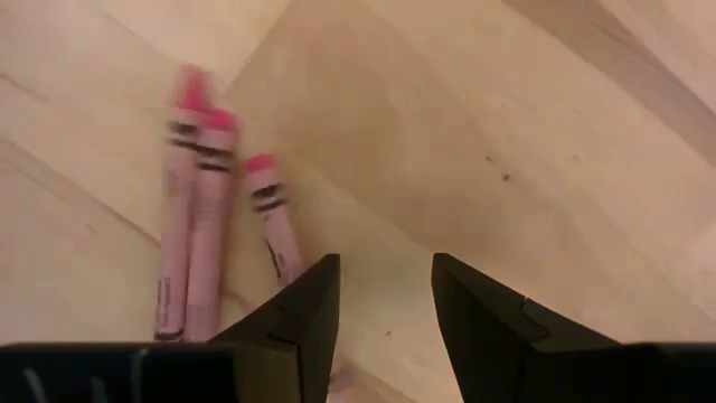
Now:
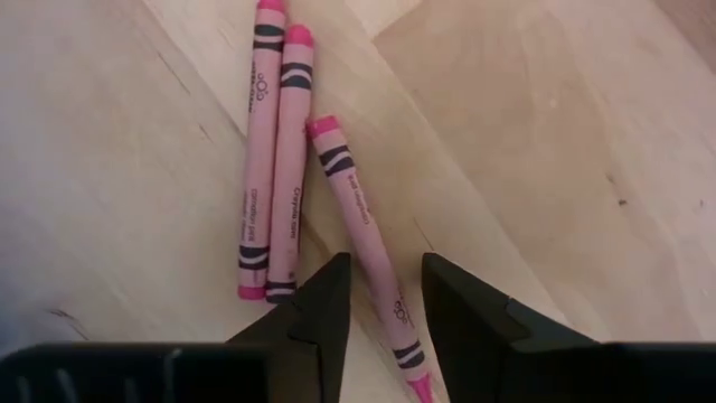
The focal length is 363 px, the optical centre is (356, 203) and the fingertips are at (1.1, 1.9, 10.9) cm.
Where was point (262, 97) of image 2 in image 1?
[175, 196]
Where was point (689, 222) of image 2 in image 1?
[570, 176]
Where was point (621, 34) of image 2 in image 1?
[461, 26]
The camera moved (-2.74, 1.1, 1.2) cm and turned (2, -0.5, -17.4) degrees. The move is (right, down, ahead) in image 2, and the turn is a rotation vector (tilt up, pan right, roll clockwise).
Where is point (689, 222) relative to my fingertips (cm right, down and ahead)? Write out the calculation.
Match in image 1: (570, 176)
Lens distortion: small
With the camera's turn undone = (570, 176) rotated by (-2, 0.5, 17.4) degrees = (571, 254)
Parallax in x = 571 - 689 = -118 px
Pixels from centre = 571 - 356 = 215 px
Depth = (focal length · move right - pixels from centre · move ahead) / parallax = (363 · (-2.74) - 215 · 1.2) / (-118) = (-994.62 - 258) / (-118) = -1252.62 / (-118) = 10.6 cm
Right of the camera ≈ 9.9 cm
Down from the camera ≈ 0.6 cm
From the fingertips = (right, down, depth) - fingertips = (9.9, 0.6, 10.6) - (1.1, 1.9, 10.9) = (8.8, -1.3, -0.3) cm
Between the fingers? no
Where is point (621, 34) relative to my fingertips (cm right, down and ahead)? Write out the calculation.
Match in image 1: (461, 26)
Lens distortion: small
With the camera's turn undone = (461, 26) rotated by (-2, 0.5, 17.4) degrees = (509, 80)
Parallax in x = 509 - 621 = -112 px
Pixels from centre = 509 - 356 = 153 px
Depth = (focal length · move right - pixels from centre · move ahead) / parallax = (363 · (-2.74) - 153 · 1.2) / (-112) = (-994.62 - 183.6) / (-112) = -1178.22 / (-112) = 10.5 cm
Right of the camera ≈ 7.8 cm
Down from the camera ≈ -5.0 cm
From the fingertips = (right, down, depth) - fingertips = (7.8, -5.0, 10.5) - (1.1, 1.9, 10.9) = (6.7, -6.9, -0.4) cm
Between the fingers? no
